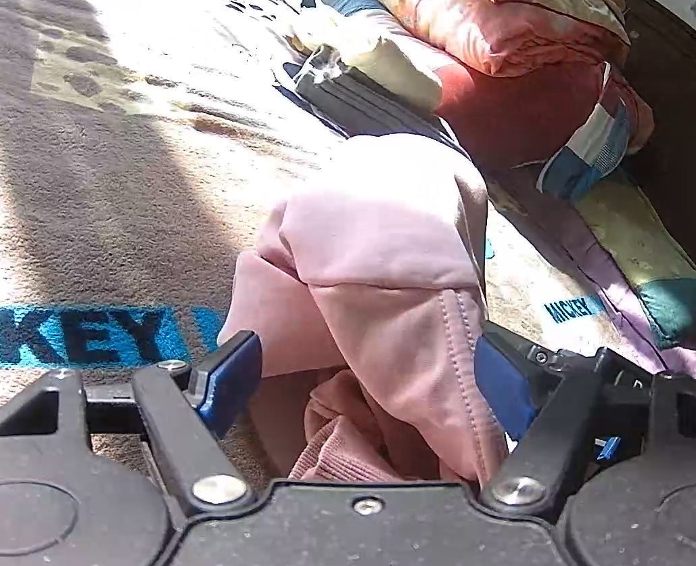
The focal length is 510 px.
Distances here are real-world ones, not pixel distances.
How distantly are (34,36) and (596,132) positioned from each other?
790 millimetres

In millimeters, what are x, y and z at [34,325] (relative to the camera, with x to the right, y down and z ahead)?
(-130, 21, 180)

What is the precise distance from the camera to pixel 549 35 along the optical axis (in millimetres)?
707

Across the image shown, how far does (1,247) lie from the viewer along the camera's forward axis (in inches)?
7.47

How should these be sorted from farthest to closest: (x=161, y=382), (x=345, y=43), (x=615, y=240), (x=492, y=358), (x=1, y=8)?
(x=615, y=240), (x=345, y=43), (x=1, y=8), (x=492, y=358), (x=161, y=382)

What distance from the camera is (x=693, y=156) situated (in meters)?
0.855

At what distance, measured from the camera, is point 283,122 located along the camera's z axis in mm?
474

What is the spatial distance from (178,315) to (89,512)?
0.618ft

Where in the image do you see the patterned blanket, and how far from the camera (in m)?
(30, 141), 0.240 m

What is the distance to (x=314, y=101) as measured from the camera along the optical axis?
55.8 centimetres

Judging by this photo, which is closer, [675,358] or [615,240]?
[675,358]

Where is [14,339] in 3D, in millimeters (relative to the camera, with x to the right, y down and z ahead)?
(-134, 26, 170)

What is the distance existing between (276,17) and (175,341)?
28.71 inches

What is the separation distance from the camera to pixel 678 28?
91.7cm

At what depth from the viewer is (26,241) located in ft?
0.661

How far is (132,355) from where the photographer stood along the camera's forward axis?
8.02 inches

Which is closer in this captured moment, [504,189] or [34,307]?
[34,307]

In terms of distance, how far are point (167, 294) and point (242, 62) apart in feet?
1.276

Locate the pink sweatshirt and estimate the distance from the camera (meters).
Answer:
[381, 277], 0.156 meters
